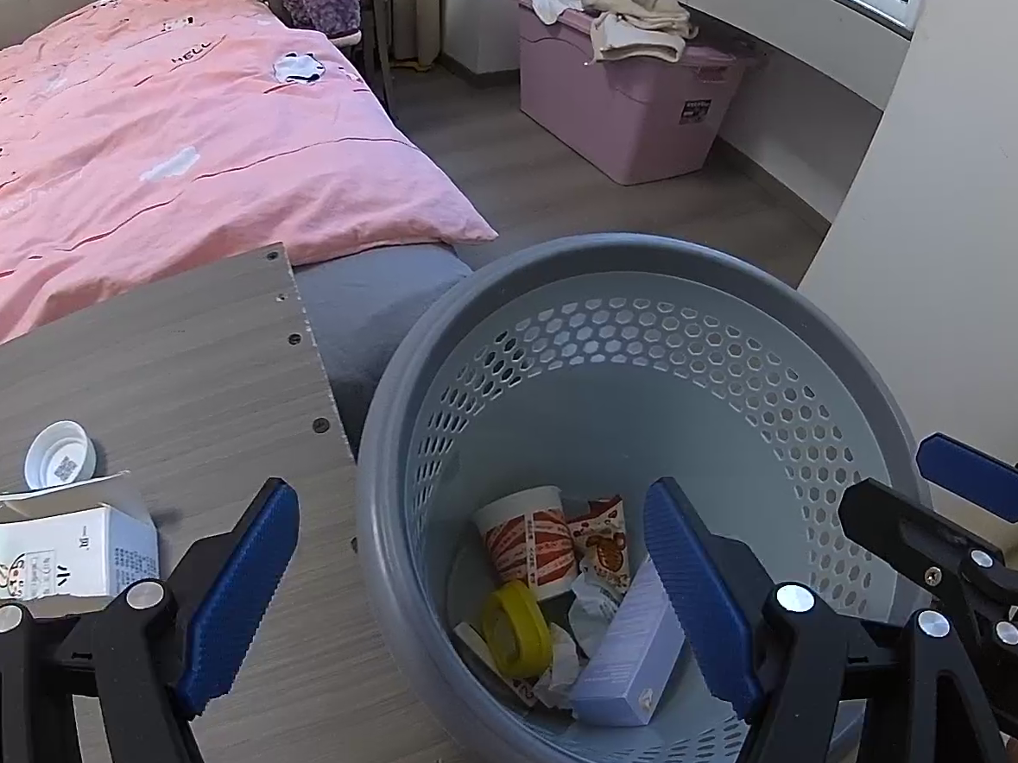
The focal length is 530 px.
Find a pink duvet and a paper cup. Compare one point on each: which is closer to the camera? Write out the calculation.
Pink duvet: at (115, 152), depth: about 55.9 cm
Paper cup: at (522, 529), depth: about 36.7 cm
Compare the depths: 36.7 < 55.9
Closer to the camera: paper cup
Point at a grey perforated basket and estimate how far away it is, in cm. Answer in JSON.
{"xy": [590, 366], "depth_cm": 31.7}
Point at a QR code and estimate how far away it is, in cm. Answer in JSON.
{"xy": [129, 564], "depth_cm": 16.1}
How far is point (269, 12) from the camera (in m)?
1.122
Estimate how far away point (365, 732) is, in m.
0.146
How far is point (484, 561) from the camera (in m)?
0.393
